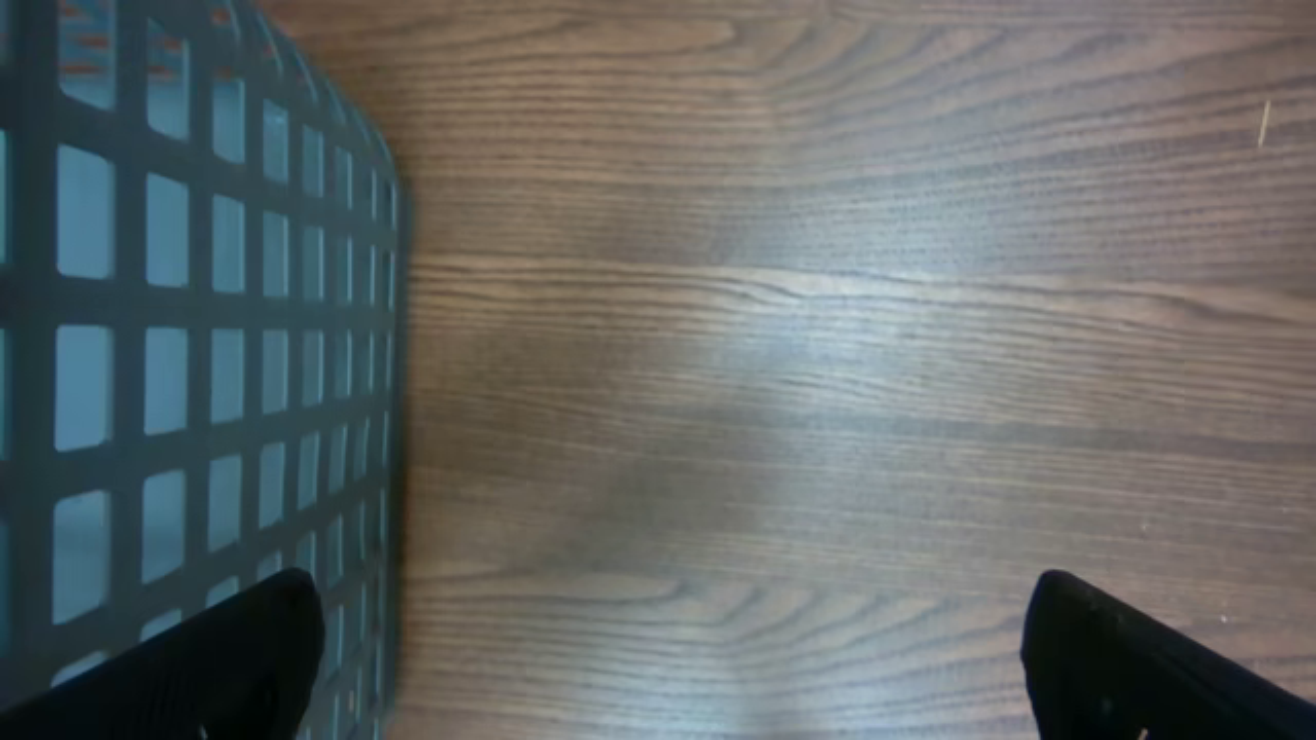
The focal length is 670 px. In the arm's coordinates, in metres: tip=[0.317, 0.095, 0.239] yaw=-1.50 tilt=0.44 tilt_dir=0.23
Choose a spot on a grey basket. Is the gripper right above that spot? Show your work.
Grey basket: at (202, 204)
Spot straight below the gripper: (695, 428)
Error right in the picture ≈ -0.139 m
Error up in the picture ≈ 0.079 m
Picture right, in the arm's axes = (cos(yaw), sin(yaw)) = (cos(-1.50), sin(-1.50)) = (0.071, -0.997)
Picture up, in the arm's axes = (-sin(yaw), cos(yaw)) = (0.997, 0.071)
Move = error right × picture right + error up × picture up = -0.139 × (0.071, -0.997) + 0.079 × (0.997, 0.071) = (0.069, 0.144) m
New position = tip + move = (0.317, 0.095) + (0.069, 0.144) = (0.386, 0.239) m
Distance to move = √(0.069² + 0.144²) = 0.160 m
Lined up (within 0.02 m)? 0.160 ≥ 0.02, so no
